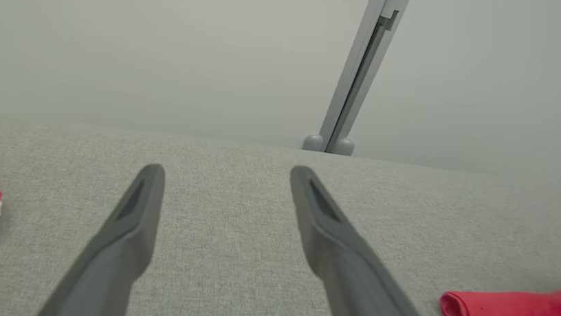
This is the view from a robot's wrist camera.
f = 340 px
Quick one: depth of the surface at (45, 255)? Use centimeters. 20.0 centimeters
Pick the nearer of the surface at (310, 96) and the surface at (312, 248). the surface at (312, 248)
Say whether the surface at (363, 142) sits closer to the lens than the surface at (194, 149) does. Return a boolean. false
Which one is less deep in the scene, the surface at (89, 211) or the surface at (357, 37)? the surface at (89, 211)
Please give distance of the surface at (310, 96) from the surface at (357, 37). Use centimeters. 13.7 centimeters
